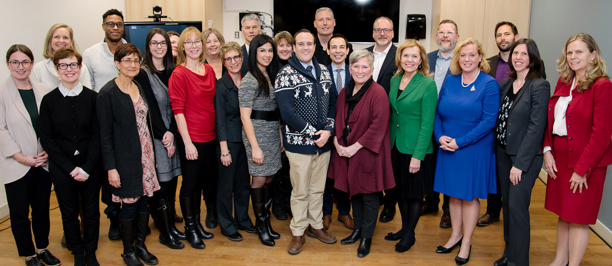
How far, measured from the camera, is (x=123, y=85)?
2.60 meters

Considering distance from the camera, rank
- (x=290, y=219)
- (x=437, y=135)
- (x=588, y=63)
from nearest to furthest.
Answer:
1. (x=588, y=63)
2. (x=437, y=135)
3. (x=290, y=219)

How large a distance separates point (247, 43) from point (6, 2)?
2213 millimetres

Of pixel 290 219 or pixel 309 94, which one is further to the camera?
pixel 290 219

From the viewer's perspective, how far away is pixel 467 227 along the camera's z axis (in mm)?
2879

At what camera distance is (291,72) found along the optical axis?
2.82 m

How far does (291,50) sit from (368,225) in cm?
147

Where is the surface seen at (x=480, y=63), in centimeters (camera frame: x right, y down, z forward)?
(118, -47, 277)

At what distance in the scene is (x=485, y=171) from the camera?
2.74 m

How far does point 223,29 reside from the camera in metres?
6.53

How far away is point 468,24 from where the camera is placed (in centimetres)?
547

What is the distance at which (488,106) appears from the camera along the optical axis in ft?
8.70

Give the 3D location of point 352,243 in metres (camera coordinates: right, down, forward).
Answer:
(0.36, 0.86, 3.19)

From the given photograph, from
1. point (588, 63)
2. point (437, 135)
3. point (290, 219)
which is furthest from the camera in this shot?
point (290, 219)

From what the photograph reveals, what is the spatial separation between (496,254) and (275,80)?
2086mm

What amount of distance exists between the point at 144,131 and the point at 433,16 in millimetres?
4774

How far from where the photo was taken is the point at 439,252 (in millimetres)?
3049

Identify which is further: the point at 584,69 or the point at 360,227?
the point at 360,227

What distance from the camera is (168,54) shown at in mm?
3043

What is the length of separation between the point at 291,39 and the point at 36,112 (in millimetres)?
1844

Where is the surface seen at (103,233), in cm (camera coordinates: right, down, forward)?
(-167, 83, 339)

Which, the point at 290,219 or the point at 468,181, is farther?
the point at 290,219

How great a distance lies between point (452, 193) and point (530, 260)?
81 cm
